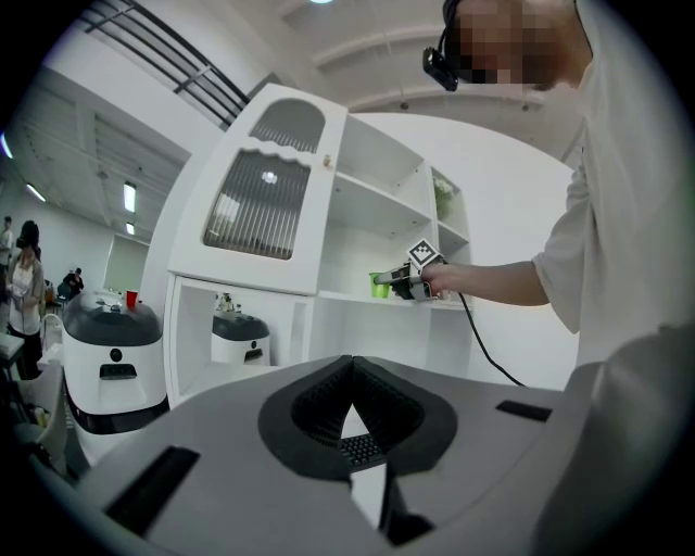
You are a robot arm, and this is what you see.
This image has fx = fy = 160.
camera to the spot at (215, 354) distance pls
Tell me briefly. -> The spot at (215, 354) sits about 793 mm away.
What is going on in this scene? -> A person in a white top reaches toward a white cabinet with a hand-held gripper, which is at a green cup on a shelf. Rounded white-and-dark machines stand nearby, and other people are in the background on the left. The view is from a fisheye camera, with part of a grey device filling the bottom.
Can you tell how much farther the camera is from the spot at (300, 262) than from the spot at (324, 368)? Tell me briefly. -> 235 mm.
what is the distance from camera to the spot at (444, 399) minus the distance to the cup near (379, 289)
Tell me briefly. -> -425 mm.
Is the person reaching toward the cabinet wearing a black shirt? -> No, it is white.
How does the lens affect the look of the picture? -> It is a wide fisheye view, with curved distortion and dark, rounded corners.
